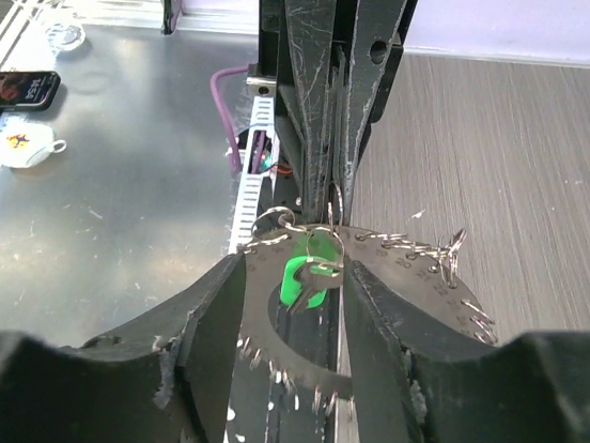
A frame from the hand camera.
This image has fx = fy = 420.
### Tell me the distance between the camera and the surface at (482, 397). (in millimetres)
Around 44 millimetres.

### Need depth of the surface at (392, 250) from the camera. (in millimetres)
The surface at (392, 250) sits about 175 millimetres away.

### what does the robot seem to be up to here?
it seems to be handling small metal pieces around a round disc.

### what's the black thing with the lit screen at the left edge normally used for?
making calls and sending messages

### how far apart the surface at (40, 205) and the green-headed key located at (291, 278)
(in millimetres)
The distance is about 487 millimetres.

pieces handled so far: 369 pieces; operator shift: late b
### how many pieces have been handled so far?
369 pieces have been handled so far.

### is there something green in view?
yes, there's a bright green piece near the middle.

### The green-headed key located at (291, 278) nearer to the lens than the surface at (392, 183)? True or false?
True

